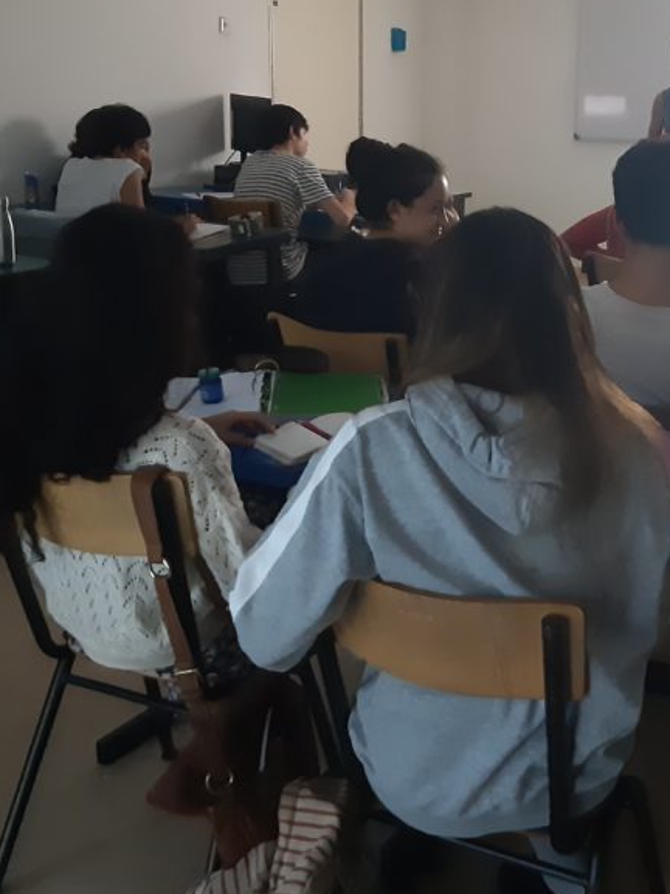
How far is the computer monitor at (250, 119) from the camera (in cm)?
580.9
